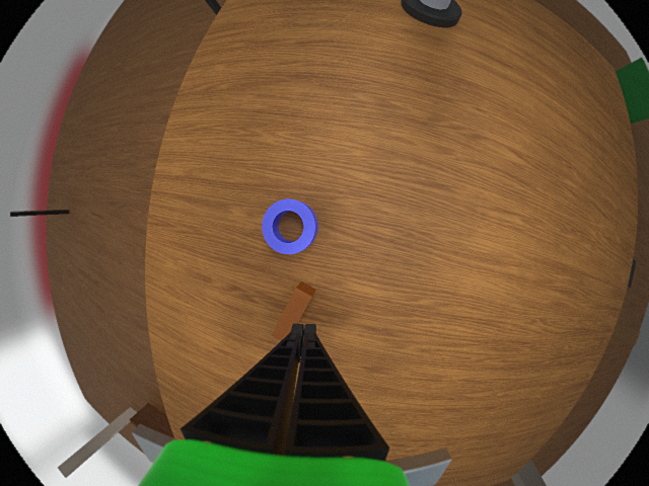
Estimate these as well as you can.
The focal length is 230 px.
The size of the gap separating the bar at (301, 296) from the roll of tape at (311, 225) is 0.03 m.
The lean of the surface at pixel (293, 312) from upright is 90 deg.
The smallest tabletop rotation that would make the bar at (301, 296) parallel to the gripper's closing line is 64 deg.
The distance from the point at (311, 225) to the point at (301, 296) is 0.07 m.
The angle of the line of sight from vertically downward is 9 deg.
